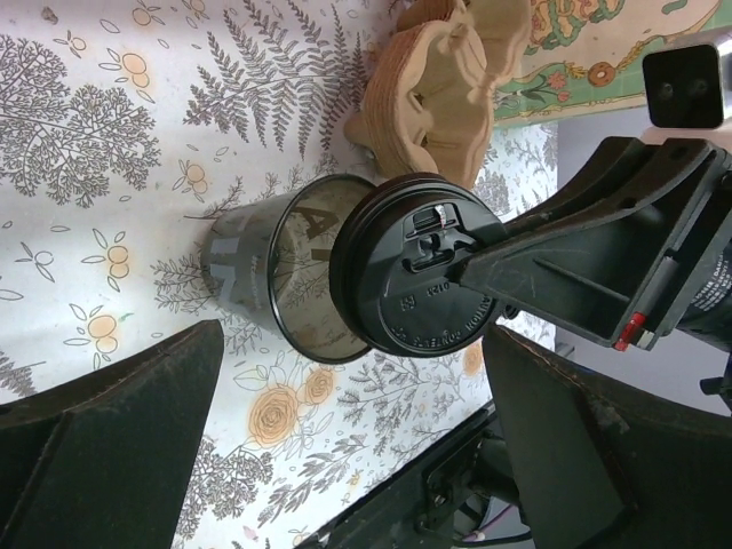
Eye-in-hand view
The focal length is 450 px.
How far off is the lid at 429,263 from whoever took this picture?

Approximately 19.2 centimetres.

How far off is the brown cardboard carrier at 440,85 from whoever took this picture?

Approximately 32.6 centimetres.

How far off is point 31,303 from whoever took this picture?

Approximately 20.1 centimetres.

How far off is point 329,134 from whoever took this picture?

Approximately 31.7 centimetres.

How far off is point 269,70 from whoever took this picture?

Approximately 27.8 centimetres.

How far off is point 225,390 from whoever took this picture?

Approximately 27.6 centimetres.

